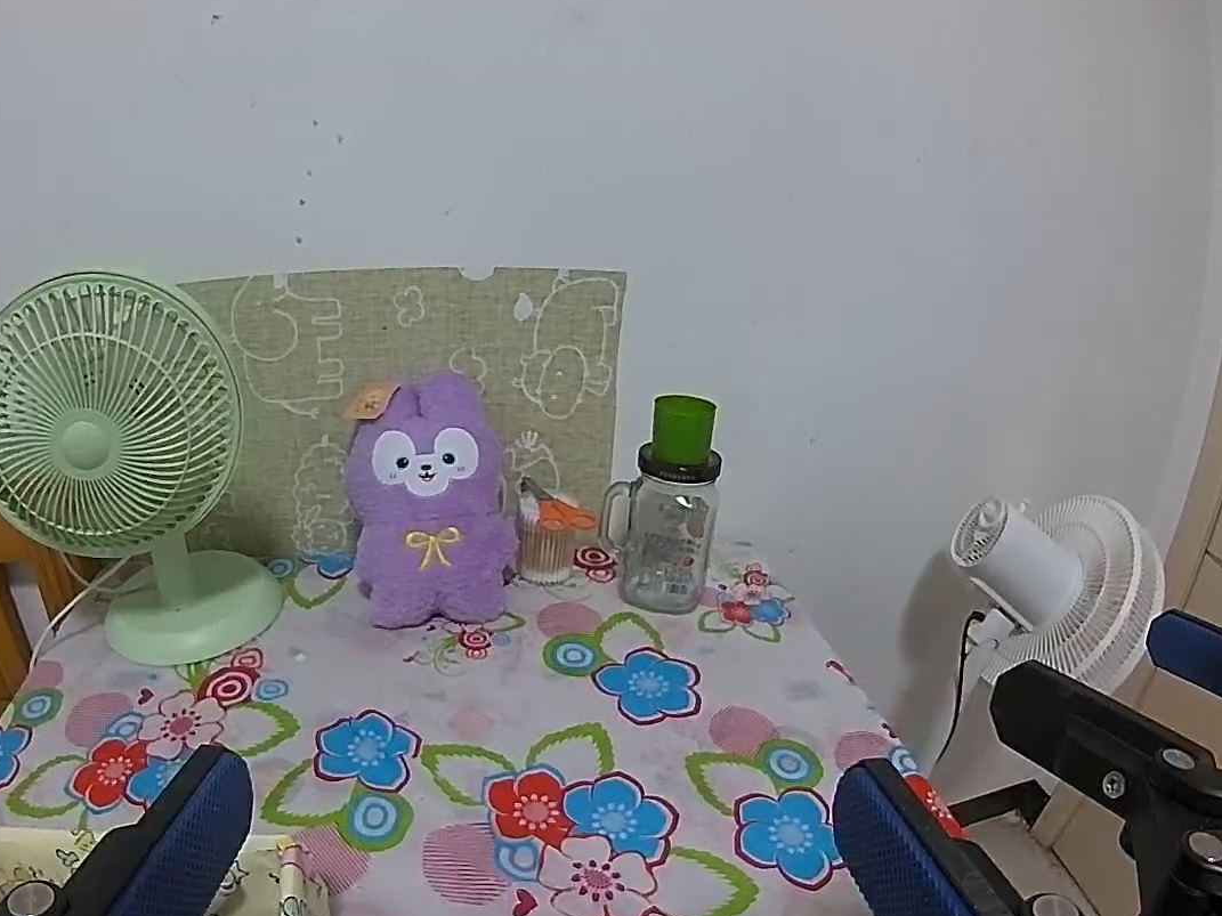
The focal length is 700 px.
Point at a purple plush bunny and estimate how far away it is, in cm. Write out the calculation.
Position in the image: (438, 544)
Edges: (353, 509), (498, 492)
Span in pixels = sqrt((498 - 353)**2 + (509 - 492)**2) = 146 px
Physical span ~ 12.7 cm
Depth = focal length * physical span / span in pixels = 700 * 12.7 / 146 = 60.9 cm
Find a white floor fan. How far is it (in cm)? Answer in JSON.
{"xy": [1073, 575], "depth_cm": 63.8}
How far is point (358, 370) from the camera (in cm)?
63.1
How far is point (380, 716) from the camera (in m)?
0.491
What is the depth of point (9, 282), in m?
0.515
